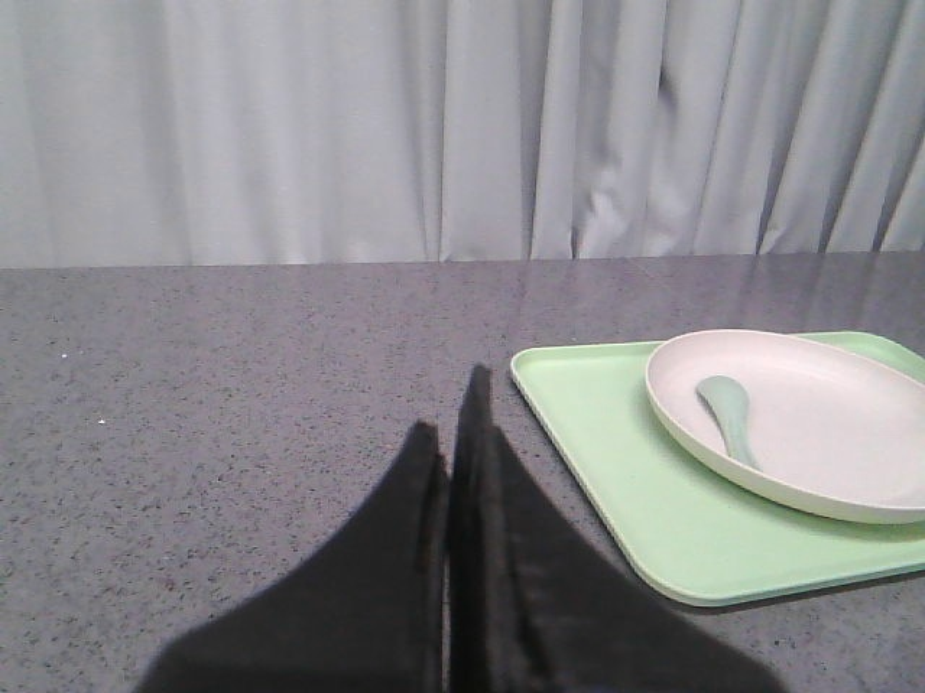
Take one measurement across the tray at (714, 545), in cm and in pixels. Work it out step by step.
Real span ~ 26.4 cm
Opposite edges: (512, 367), (833, 586)
Span in the image = sqrt((833 - 512)**2 + (586 - 367)**2) = 389 px
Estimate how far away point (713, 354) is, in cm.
59.4
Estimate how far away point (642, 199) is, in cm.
84.6
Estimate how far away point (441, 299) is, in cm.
70.4
